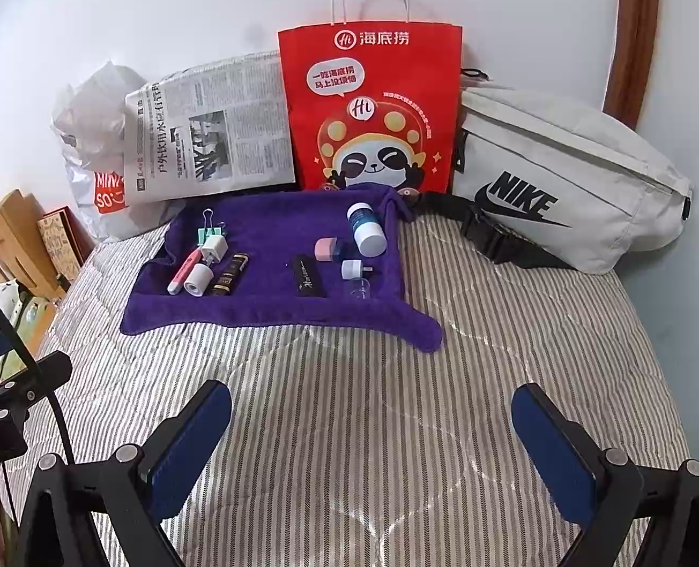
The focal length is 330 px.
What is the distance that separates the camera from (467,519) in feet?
0.660

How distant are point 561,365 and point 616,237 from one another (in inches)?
7.00

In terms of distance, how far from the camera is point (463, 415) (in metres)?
0.266

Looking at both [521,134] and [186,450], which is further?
[521,134]

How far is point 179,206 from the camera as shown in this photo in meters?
0.529

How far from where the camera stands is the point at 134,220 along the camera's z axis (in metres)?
0.476

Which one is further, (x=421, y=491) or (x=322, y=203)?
(x=322, y=203)

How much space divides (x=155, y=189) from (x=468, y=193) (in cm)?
45.6

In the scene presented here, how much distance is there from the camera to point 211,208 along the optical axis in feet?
1.586

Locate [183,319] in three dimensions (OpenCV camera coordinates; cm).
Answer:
(-20.0, 4.2, 36.1)

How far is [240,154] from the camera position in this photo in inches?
17.15

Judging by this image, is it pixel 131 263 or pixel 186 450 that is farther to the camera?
pixel 131 263

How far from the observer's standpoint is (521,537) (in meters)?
0.180

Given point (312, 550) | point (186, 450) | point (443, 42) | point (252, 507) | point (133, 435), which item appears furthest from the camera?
point (443, 42)

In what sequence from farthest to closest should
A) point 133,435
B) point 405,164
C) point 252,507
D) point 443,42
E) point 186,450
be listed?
point 405,164 → point 443,42 → point 133,435 → point 252,507 → point 186,450

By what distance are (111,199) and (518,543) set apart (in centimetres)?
66.7

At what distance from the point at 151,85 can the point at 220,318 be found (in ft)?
1.219

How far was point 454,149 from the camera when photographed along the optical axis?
0.425 metres

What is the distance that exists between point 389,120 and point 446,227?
0.169 metres

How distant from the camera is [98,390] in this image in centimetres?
30.6

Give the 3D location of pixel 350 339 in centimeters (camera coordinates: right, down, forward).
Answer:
(0.1, 5.7, 33.3)

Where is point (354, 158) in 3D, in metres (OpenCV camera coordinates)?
(0.005, -0.175, 0.438)

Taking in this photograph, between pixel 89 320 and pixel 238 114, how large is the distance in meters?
0.377
